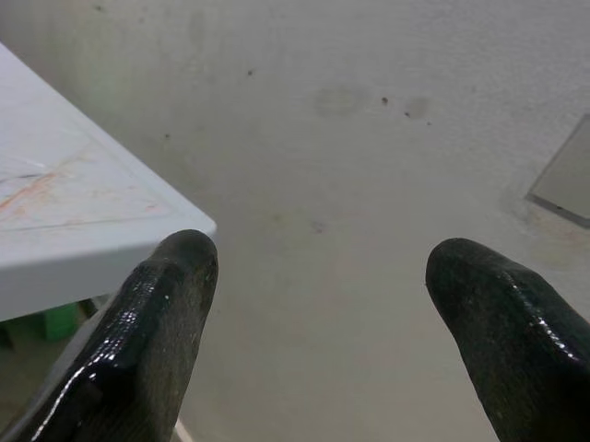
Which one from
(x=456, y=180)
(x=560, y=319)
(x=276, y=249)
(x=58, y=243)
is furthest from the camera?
(x=276, y=249)

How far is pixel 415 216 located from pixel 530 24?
206 millimetres

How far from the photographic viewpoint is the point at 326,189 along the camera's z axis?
493 mm

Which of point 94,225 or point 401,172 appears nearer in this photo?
point 94,225

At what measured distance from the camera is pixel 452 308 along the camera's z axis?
0.302 feet

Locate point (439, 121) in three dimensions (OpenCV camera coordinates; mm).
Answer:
(144, -102, 392)

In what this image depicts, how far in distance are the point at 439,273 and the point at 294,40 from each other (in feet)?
1.576

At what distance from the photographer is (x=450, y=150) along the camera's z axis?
15.28 inches

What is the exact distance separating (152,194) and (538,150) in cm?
36.5

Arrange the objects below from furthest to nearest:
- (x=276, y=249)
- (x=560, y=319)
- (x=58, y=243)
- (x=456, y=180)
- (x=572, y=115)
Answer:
(x=276, y=249)
(x=456, y=180)
(x=572, y=115)
(x=58, y=243)
(x=560, y=319)

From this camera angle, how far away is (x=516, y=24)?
33.9cm

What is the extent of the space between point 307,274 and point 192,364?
44.8 centimetres

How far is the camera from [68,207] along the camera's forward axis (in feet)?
0.983

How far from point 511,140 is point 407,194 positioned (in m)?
0.115

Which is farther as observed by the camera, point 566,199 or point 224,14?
point 224,14

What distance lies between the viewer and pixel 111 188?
1.155 feet

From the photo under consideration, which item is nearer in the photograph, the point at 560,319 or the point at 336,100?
the point at 560,319

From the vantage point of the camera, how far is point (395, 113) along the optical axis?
423 mm

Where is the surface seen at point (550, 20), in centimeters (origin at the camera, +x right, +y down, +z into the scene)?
(21.5, -17.0, 32.4)

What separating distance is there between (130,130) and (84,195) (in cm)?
57.6

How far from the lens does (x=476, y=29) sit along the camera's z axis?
1.186ft

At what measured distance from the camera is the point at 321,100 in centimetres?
48.6

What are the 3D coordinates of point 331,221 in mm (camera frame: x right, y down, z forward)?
(40, 4, 494)
